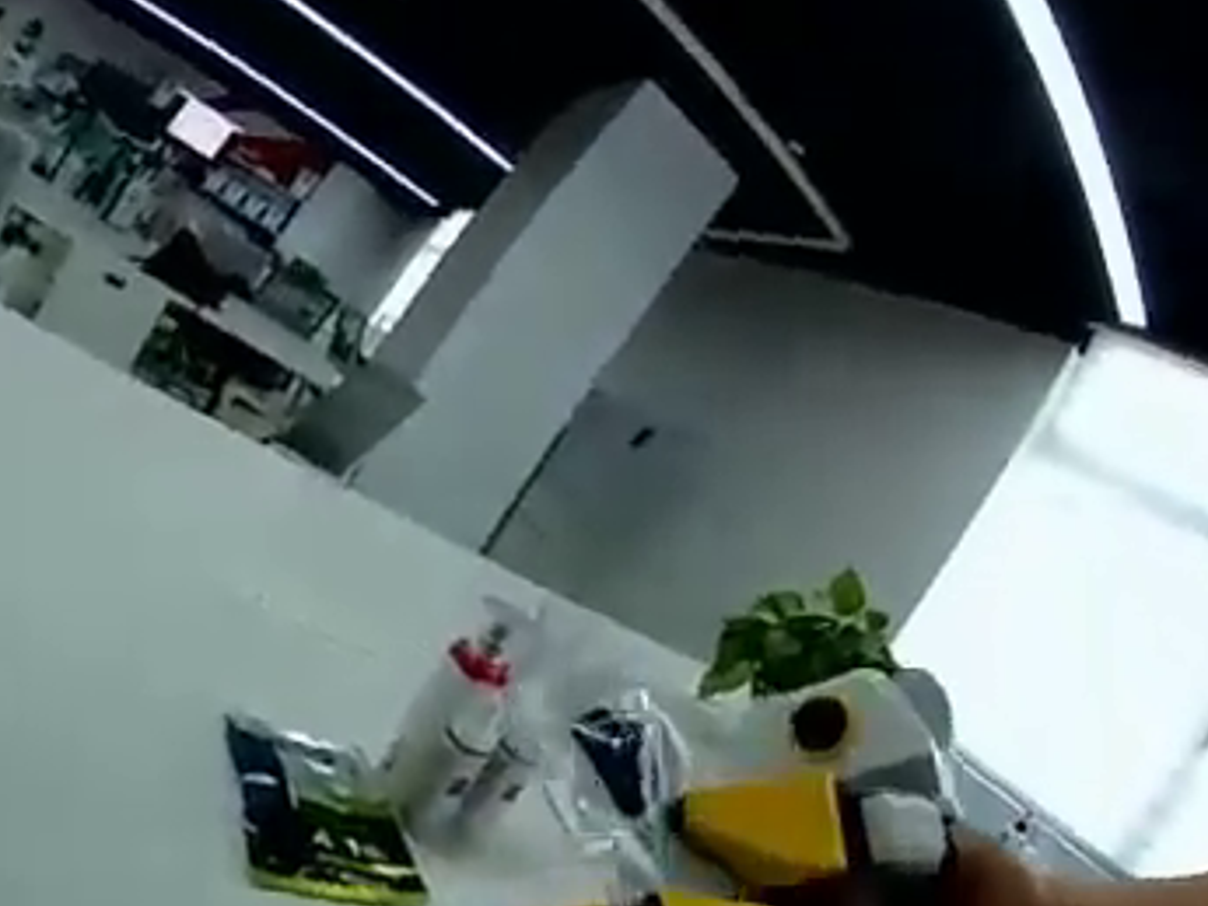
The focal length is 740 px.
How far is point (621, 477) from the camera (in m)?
3.79
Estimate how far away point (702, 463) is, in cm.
352.2
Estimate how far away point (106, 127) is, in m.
3.41
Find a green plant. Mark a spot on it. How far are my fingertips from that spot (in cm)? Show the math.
Where the fingertips would meet: at (625, 841), depth ≈ 12.4 cm
Green plant: at (807, 638), depth ≈ 113.8 cm
Ahead = object depth - fingertip depth = 113.8 - 12.4 = 101.4 cm
Right of the fingertips ≈ 26.6 cm
Down from the fingertips ≈ 7.8 cm
Total distance = √(ahead² + right² + down²) = √(101.4² + 26.6² + 7.8²) = 105.1 cm
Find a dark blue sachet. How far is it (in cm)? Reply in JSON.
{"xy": [285, 764], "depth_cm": 43.1}
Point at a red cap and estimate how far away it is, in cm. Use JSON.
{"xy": [477, 659], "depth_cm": 48.0}
